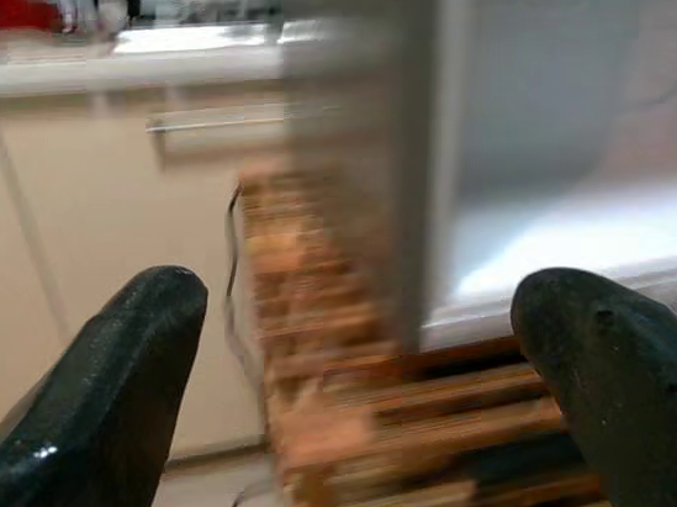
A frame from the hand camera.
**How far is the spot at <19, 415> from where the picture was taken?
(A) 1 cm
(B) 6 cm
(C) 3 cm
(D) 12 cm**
B

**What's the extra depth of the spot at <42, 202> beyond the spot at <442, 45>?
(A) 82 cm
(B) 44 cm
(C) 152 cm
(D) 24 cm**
B

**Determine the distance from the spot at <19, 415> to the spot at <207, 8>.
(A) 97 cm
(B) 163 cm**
A

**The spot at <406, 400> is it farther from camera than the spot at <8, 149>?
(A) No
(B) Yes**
A

